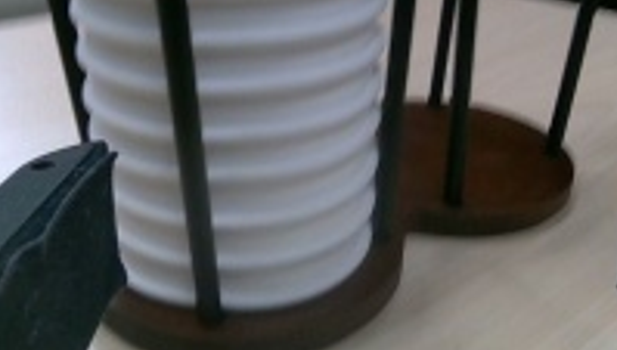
What distance separates point column 184, row 292 from the camera?
A. 86 centimetres B. 183 centimetres C. 40 centimetres D. 19 centimetres
D
How far does point column 497, row 171 sit from point column 556, row 23?
A. 29 centimetres B. 48 centimetres
A
Q: distance between point column 599, row 97 and point column 91, row 88?
A. 70 centimetres B. 45 centimetres C. 29 centimetres
C
How long would a straight line from point column 57, row 345 to point column 184, row 292 be?
A. 29 centimetres B. 12 centimetres C. 45 centimetres D. 18 centimetres
B
Looking at this photo, is point column 599, row 97 or point column 441, row 323 farther from where the picture was taken?
A. point column 599, row 97 B. point column 441, row 323
A
the depth at point column 497, row 171?
A. 10 centimetres B. 44 centimetres C. 27 centimetres D. 16 centimetres
C
What depth does the camera see point column 556, row 23 at?
A. 84 centimetres B. 51 centimetres
B
